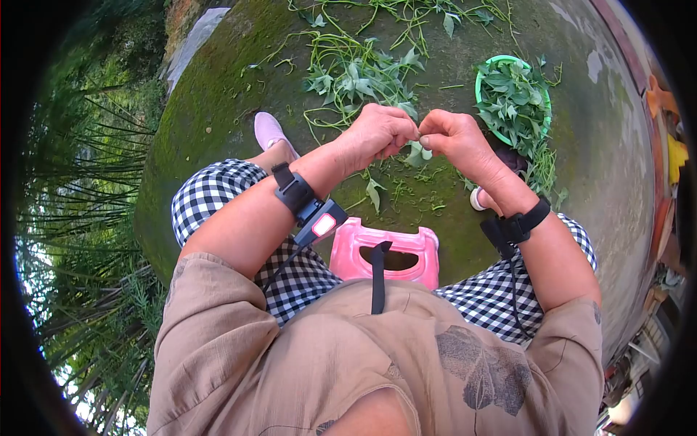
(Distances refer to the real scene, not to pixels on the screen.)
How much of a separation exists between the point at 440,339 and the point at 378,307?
0.318 feet

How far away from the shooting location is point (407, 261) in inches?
32.09

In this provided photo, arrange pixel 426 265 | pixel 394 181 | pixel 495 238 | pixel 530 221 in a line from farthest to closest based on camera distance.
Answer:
pixel 394 181
pixel 426 265
pixel 495 238
pixel 530 221

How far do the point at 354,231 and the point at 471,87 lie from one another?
0.60m

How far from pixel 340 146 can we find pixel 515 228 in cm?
24.4

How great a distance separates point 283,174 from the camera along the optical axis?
0.25 metres

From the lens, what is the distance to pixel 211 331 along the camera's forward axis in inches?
5.70

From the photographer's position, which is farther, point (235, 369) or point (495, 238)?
point (495, 238)

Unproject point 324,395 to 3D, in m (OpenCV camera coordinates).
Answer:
(-0.026, 0.141, 0.138)

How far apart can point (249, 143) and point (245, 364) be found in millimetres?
763

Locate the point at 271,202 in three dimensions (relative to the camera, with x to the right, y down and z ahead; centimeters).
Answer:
(-9.4, -1.9, 23.3)

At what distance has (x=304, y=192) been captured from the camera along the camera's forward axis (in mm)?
248

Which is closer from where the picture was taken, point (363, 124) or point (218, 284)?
point (218, 284)

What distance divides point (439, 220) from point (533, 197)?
1.674 feet

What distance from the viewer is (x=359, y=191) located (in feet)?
2.38

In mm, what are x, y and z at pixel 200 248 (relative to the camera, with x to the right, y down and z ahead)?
(-171, 31, 200)

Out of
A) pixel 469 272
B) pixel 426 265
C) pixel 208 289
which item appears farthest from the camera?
pixel 469 272

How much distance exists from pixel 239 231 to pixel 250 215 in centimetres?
2.2

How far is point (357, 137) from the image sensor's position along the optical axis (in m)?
0.26

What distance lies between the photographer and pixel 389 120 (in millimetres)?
268

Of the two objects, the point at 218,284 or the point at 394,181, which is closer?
the point at 218,284

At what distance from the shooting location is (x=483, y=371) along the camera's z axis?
0.500 ft

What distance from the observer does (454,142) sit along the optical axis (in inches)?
9.79
